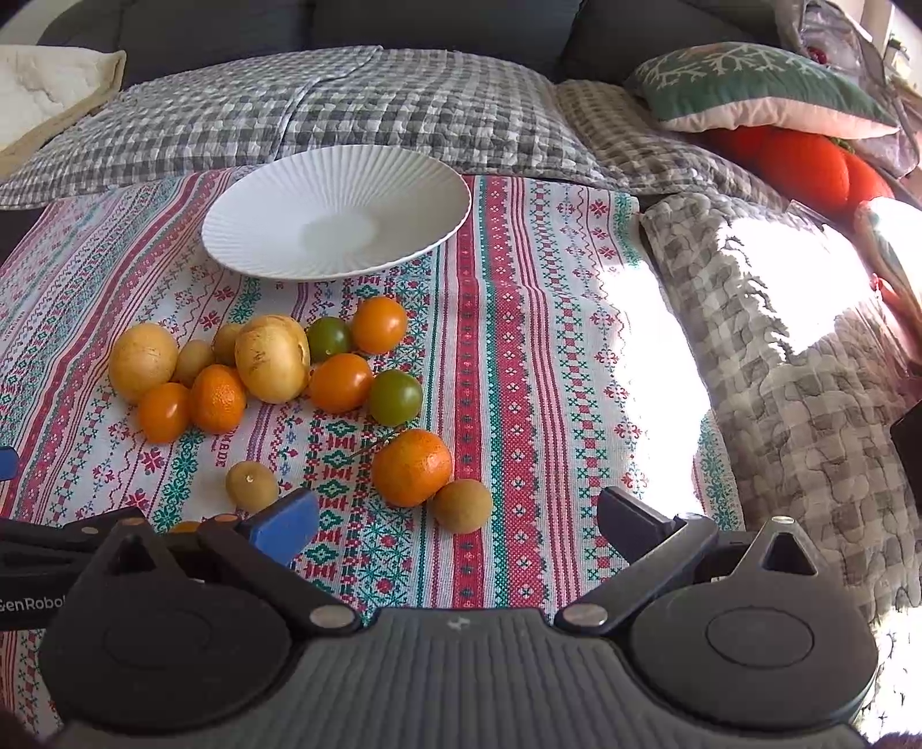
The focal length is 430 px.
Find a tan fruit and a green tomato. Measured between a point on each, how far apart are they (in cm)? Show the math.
Tan fruit: at (145, 352), depth ≈ 20.0 cm
Green tomato: at (395, 398), depth ≈ 22.0 cm
Offset in the image plane ≈ 15.1 cm
Depth offset = 22.0 − 20.0 = 2.0 cm
Straight-line distance = √(offset in the image plane² + depth offset²) = √(15.1² + 2.0²) = 15.2 cm
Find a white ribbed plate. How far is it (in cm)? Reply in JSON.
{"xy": [337, 211], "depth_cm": 34.1}
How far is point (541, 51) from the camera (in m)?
0.647
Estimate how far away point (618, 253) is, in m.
0.345
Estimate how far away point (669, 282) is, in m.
0.337
